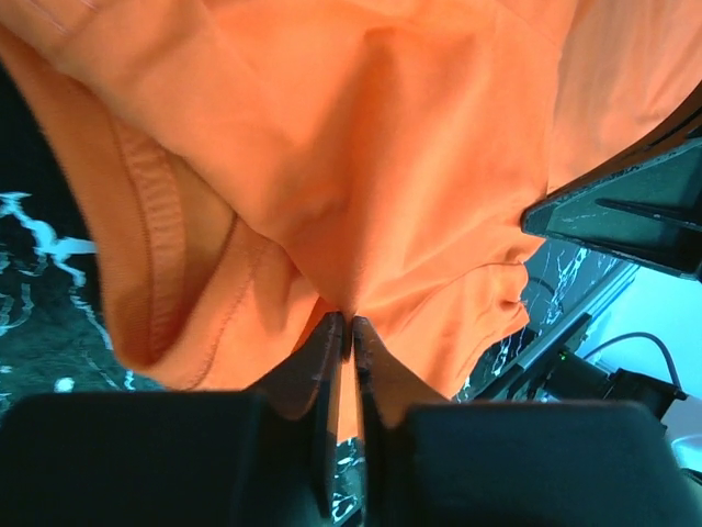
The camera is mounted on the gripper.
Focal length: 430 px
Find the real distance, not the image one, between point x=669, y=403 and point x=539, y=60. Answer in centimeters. Roughly 43 cm
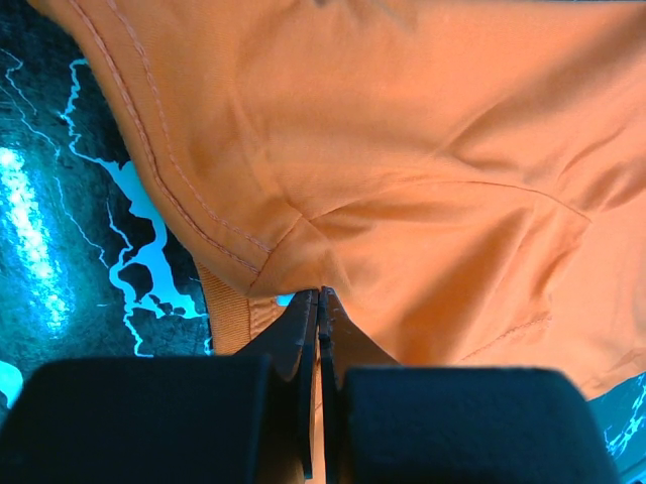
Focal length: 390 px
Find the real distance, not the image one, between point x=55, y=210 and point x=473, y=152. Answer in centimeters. Roughly 16 cm
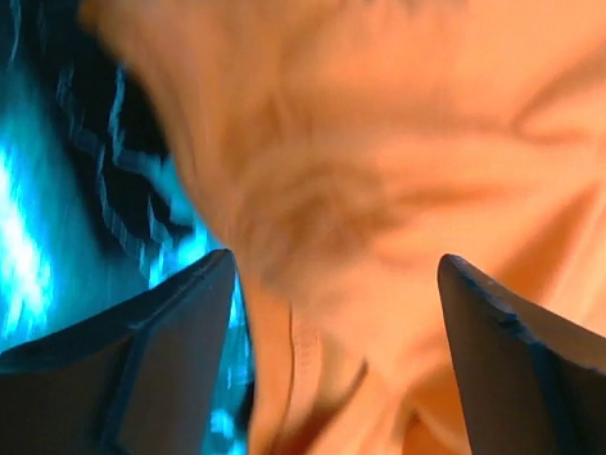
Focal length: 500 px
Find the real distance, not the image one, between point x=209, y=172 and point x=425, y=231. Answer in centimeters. Roughly 8 cm
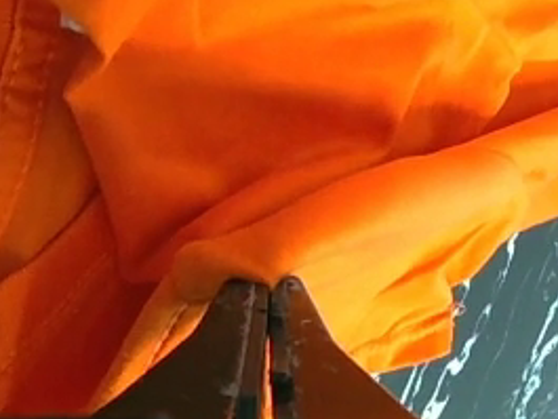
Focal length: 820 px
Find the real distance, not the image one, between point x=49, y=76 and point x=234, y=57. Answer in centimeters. Roughly 4 cm
